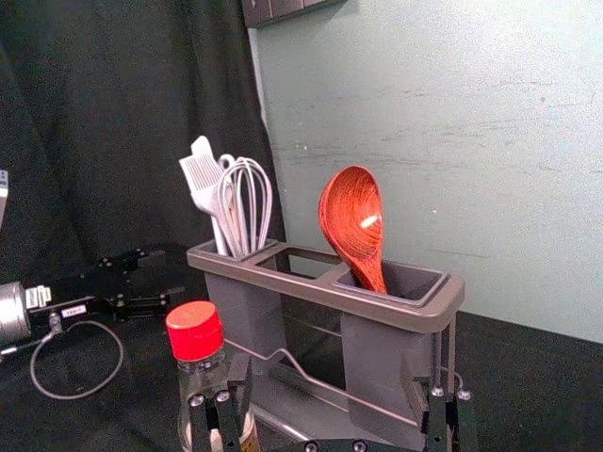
Q1. hey which is further back, the surface at (357, 233) or the surface at (71, 179)
A1. The surface at (71, 179).

Q2. Give the range difference of the point at (355, 221) relative to the bottle at (196, 381). Report lengths in centimeters.
A2. About 5.4 centimetres.

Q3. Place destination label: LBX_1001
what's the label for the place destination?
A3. LBX_1001

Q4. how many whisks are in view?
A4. There is one whisk.

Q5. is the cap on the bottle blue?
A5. No, it's red.

Q6. Checking: how far is the surface at (99, 386) from my camera right now, in centimeters?
A6. About 38.3 centimetres.

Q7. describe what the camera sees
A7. A gray utensil holder with kitchen tools sits on a black surface, with a red-capped bottle in front and a robot gripper at the left.

